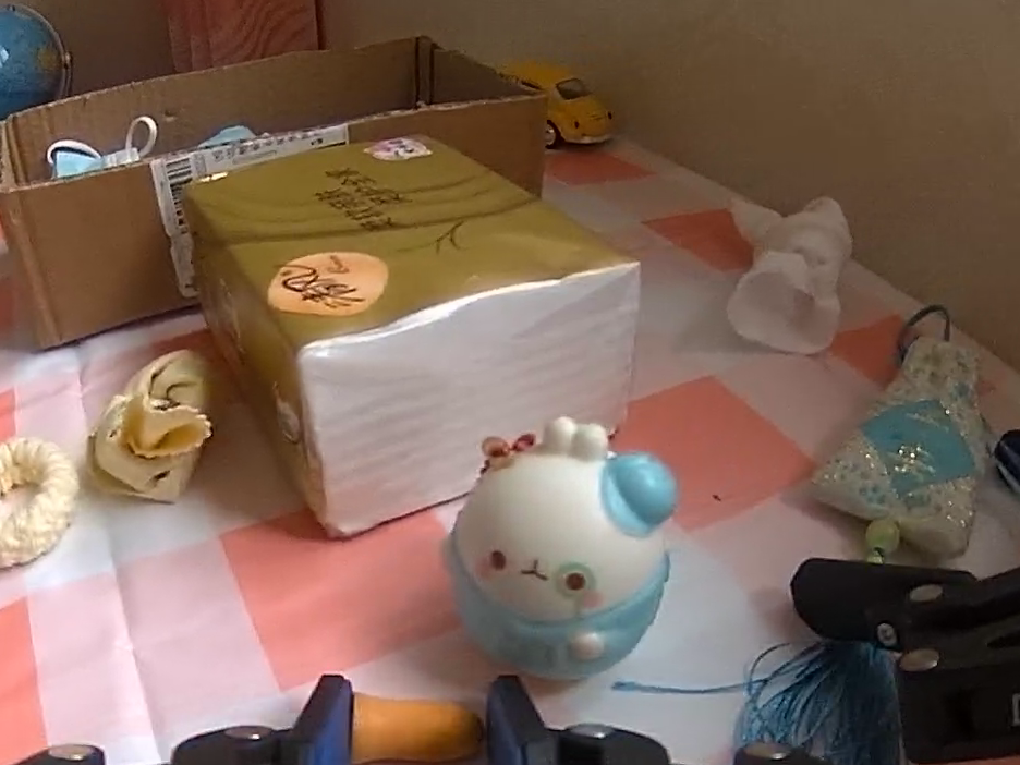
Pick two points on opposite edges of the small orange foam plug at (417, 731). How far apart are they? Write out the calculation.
Actual span ~ 1.3 cm
Edges: (415, 764), (420, 699)
Apparent span = sqrt((420 - 415)**2 + (764 - 699)**2) = 65 px
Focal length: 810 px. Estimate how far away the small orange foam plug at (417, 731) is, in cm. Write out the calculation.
Distance = focal length * actual span / apparent span = 810 * 1.3 / 65 = 16.2 cm
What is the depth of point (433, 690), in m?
0.175
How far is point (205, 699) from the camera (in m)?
0.176
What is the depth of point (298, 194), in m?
0.234
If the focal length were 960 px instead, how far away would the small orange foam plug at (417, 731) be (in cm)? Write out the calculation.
Distance = focal length * actual span / apparent span = 960 * 1.3 / 65 = 19.2 cm
